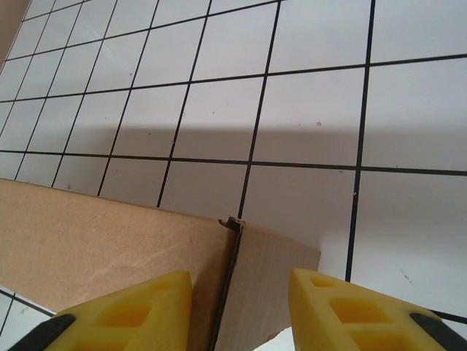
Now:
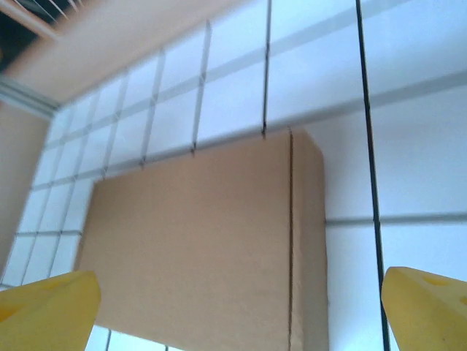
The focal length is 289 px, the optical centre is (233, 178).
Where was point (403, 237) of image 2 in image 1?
[386, 74]
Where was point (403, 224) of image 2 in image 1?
[388, 66]
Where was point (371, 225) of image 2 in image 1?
[363, 68]
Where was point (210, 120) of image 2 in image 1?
out of view
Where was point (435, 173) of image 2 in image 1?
[419, 30]
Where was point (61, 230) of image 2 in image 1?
[48, 95]
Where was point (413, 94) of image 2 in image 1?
out of view
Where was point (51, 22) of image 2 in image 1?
out of view
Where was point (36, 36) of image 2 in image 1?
out of view
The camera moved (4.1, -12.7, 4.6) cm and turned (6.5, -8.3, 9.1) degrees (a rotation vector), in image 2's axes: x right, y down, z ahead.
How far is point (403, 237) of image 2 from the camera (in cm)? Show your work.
Same point in image 1: (386, 74)
Lens distortion: small
With the camera's turn undone = (386, 74) rotated by (-6.5, 8.3, -9.1) degrees = (419, 75)
Parallax in y = 75 - 237 = -162 px
Pixels from centre = 75 - 178 = -103 px
Depth = (focal length · move down - pixels from centre · move ahead) / parallax = (289 · (-12.7) - (-103) · 4.6) / (-162) = (-3670.3 - (-473.8)) / (-162) = -3196.5 / (-162) = 19.7 cm
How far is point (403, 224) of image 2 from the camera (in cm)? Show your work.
Same point in image 1: (388, 66)
Lens distortion: small
With the camera's turn undone = (388, 66) rotated by (-6.5, 8.3, -9.1) degrees = (419, 67)
Parallax in y = 67 - 224 = -157 px
Pixels from centre = 67 - 178 = -111 px
Depth = (focal length · move down - pixels from centre · move ahead) / parallax = (289 · (-12.7) - (-111) · 4.6) / (-157) = (-3670.3 - (-510.6)) / (-157) = -3159.7 / (-157) = 20.1 cm
